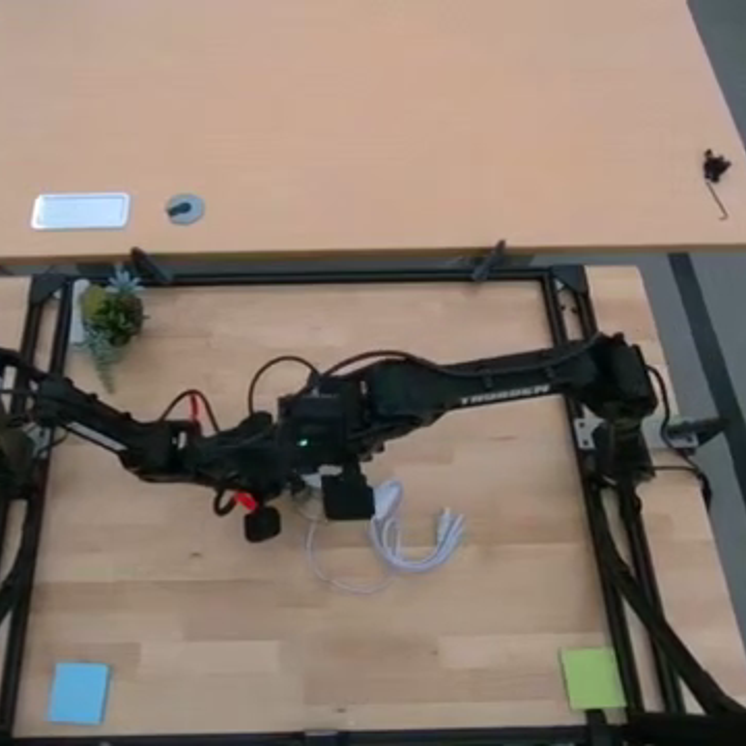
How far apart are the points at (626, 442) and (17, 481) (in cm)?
82.2
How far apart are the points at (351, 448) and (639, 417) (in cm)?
31.4
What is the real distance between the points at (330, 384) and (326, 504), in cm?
15.5
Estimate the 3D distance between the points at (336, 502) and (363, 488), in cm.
4.0
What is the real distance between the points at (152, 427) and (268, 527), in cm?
21.4
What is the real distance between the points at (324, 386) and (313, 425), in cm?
15.2
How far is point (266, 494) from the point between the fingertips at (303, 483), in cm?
9.6
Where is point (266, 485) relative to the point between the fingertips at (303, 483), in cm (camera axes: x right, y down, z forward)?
-5.3, -1.2, -9.0
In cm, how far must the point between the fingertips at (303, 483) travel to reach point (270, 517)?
12.0
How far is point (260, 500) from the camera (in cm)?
95.0
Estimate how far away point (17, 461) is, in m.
0.90
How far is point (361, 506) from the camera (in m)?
0.80
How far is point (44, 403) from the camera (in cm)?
70.8
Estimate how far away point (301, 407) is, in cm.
70.0
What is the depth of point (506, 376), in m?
0.67
